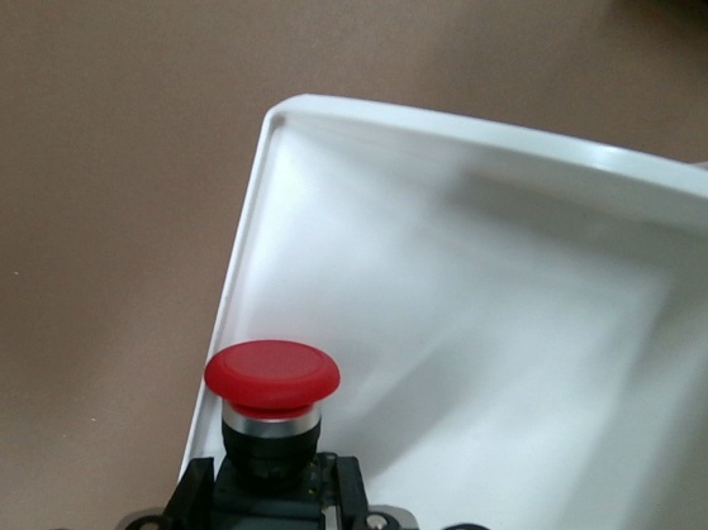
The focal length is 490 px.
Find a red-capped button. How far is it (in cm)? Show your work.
Pixel: (270, 378)
Opposite edges: (205, 380), (338, 380)
Size in pixels = 338 - 205 = 133 px
True size ≈ 3.7 cm
Distance from the camera = focal length · true size / size in pixels = 490 · 3.7 / 133 = 13.6 cm
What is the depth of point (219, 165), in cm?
29.0
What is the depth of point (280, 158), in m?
0.135
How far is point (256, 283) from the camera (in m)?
0.150
